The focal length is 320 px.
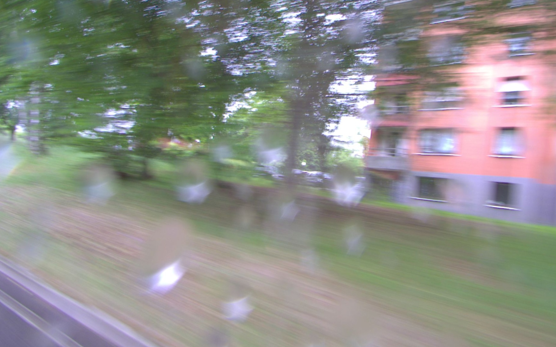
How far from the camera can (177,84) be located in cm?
593

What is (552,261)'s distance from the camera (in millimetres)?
4388

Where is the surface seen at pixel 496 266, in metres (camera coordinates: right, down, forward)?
(2.94, 1.20, 4.14)

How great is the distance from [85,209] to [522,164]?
19155mm

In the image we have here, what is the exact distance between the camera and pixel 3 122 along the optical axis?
22.0 m

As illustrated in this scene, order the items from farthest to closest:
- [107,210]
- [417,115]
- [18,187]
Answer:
1. [18,187]
2. [107,210]
3. [417,115]

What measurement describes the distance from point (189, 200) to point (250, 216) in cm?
212

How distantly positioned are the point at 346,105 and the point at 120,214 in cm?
446

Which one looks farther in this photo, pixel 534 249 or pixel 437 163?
pixel 437 163

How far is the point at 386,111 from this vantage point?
5.65 m

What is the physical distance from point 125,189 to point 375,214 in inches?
259

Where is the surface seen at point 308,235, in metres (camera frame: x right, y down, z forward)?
(0.50, 0.98, 5.16)

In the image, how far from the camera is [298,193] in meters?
3.79

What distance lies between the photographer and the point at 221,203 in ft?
24.6

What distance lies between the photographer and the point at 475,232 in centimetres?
601

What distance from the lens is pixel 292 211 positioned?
12.4ft

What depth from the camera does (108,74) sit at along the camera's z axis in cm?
662

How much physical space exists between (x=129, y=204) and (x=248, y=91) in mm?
3978

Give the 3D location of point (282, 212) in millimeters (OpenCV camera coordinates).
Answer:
(104, 797, 6783)

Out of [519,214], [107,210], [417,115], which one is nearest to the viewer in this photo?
[417,115]

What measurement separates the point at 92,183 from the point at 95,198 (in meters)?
2.61

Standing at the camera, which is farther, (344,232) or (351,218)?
(351,218)

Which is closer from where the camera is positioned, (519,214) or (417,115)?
(417,115)
